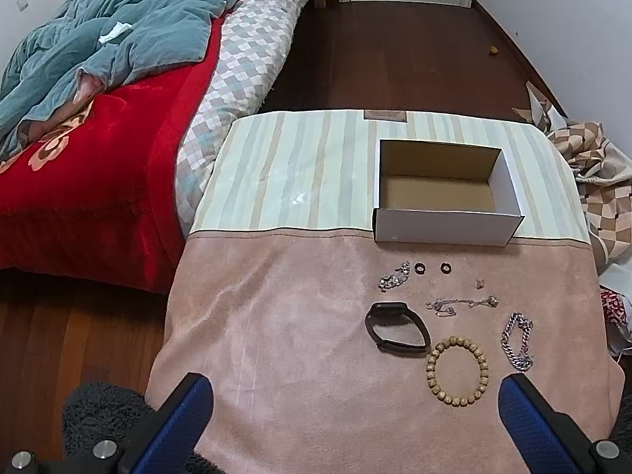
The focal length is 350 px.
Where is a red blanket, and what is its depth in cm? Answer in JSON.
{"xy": [82, 205], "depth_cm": 48.2}
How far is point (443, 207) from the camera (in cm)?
45.7
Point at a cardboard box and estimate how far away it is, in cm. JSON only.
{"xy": [434, 192], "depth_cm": 47.0}
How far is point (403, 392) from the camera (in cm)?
35.2
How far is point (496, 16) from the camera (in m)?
1.530
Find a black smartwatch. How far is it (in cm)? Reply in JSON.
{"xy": [384, 310], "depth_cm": 36.8}
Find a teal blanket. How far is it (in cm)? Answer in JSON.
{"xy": [160, 16], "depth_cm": 58.5}
